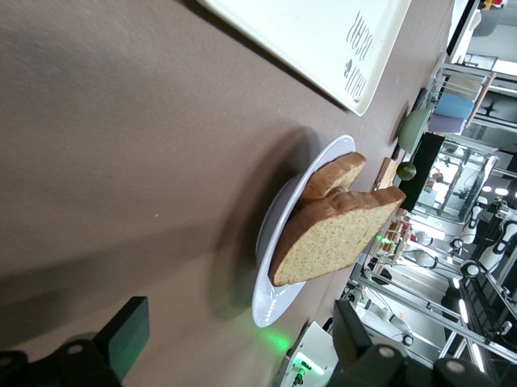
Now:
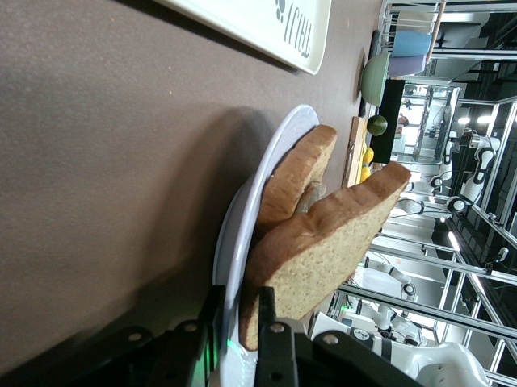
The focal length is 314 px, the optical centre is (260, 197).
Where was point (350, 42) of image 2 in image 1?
[396, 95]
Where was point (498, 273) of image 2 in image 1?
[498, 346]
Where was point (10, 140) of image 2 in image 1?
[226, 118]
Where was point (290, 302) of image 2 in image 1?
[307, 257]
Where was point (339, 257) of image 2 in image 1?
[345, 238]
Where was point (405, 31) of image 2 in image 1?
[451, 94]
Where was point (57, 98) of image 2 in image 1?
[243, 104]
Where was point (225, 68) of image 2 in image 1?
[306, 102]
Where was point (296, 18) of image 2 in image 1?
[356, 76]
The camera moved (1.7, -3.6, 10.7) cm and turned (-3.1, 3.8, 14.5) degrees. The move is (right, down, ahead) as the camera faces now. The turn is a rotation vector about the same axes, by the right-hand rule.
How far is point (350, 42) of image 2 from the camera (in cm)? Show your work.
Match in image 1: (396, 95)
Lens distortion: small
Without the rotation = (396, 95) rotated by (3.1, -3.8, -14.5) degrees = (343, 50)
Shift in y = 50 − 42 = 8 px, too small to triangulate
Depth by eye ≈ 53.9 cm
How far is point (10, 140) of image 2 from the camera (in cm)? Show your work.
Match in image 1: (226, 118)
Lens distortion: small
Without the rotation = (226, 118) rotated by (3.1, -3.8, -14.5) degrees = (183, 113)
Shift in x = 183 − 10 = 173 px
Pixels from centre = 183 − 260 = -77 px
Depth = (focal length × move right − pixels from centre × move ahead) ÷ shift = (314 × 1.7 − (-77) × 10.7) ÷ 173 = (533.8 − (-823.9)) ÷ 173 = 1357.7 ÷ 173 = 7.8 cm
